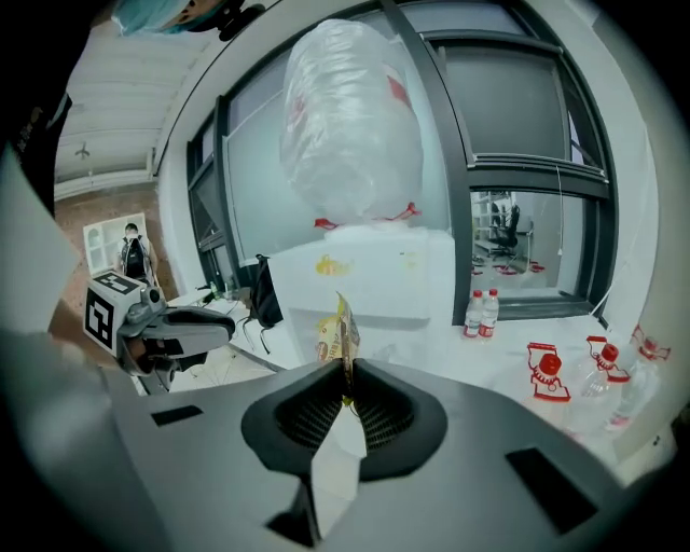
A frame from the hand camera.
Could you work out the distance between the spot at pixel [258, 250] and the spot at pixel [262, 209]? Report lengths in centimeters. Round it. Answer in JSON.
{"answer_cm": 36}

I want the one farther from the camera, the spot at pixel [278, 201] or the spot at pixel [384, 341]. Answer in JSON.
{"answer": "spot at pixel [278, 201]"}

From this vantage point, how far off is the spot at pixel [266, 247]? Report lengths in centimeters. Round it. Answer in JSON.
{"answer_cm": 125}

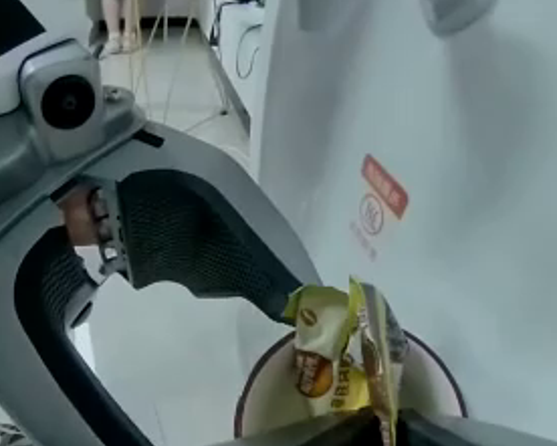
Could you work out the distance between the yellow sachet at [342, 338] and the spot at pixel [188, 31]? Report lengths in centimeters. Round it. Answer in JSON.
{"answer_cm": 309}

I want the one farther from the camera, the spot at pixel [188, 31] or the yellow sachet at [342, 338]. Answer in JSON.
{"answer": "spot at pixel [188, 31]"}

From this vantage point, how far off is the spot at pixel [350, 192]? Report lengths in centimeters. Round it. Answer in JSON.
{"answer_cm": 16}

